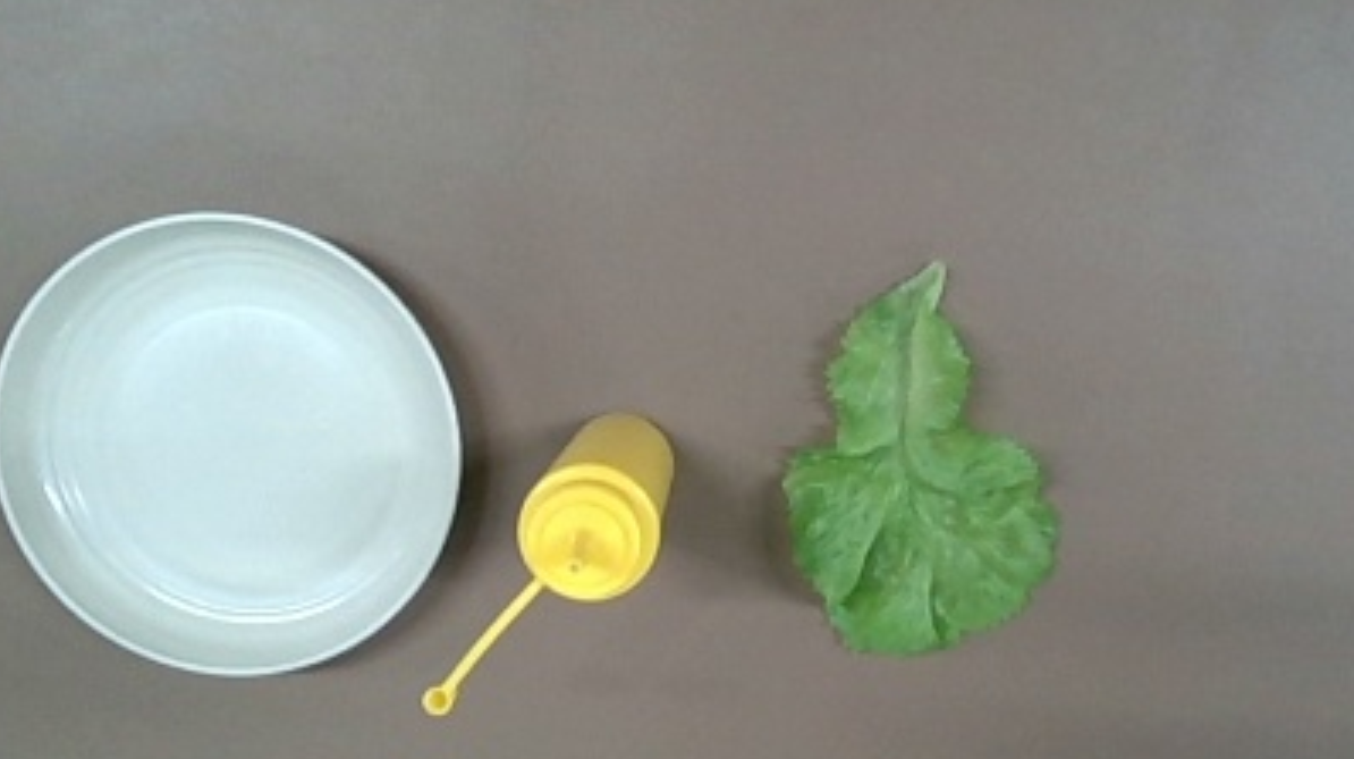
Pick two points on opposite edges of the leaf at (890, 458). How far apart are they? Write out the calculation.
Physical span ~ 13.7 cm
Opposite edges: (840, 354), (973, 630)
Span in the image = sqrt((973 - 840)**2 + (630 - 354)**2) = 306 px
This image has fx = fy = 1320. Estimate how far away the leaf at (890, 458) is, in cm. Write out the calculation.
Depth = focal length * physical span / span in the image = 1320 * 13.7 / 306 = 59.1 cm
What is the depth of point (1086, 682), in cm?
60.4
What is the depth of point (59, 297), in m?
0.548
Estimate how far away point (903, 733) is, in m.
0.606
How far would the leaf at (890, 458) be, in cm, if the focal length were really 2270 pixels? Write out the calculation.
Depth = focal length * physical span / span in the image = 2270 * 13.7 / 306 = 101.6 cm
